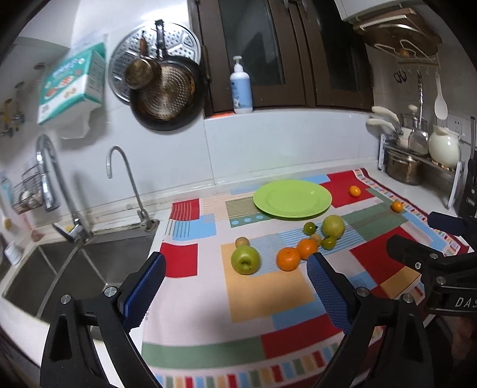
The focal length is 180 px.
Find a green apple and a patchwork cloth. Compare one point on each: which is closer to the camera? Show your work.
Green apple: at (246, 258), depth ≈ 28.2 cm
Patchwork cloth: at (219, 328), depth ≈ 21.1 cm
Depths: 21.1 < 28.2
Answer: patchwork cloth
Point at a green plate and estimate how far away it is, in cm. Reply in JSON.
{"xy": [289, 198], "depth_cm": 50.5}
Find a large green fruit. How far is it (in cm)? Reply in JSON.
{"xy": [333, 225], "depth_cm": 32.1}
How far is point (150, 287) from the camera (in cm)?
8.1
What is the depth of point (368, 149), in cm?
61.1
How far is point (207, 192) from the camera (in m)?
0.569
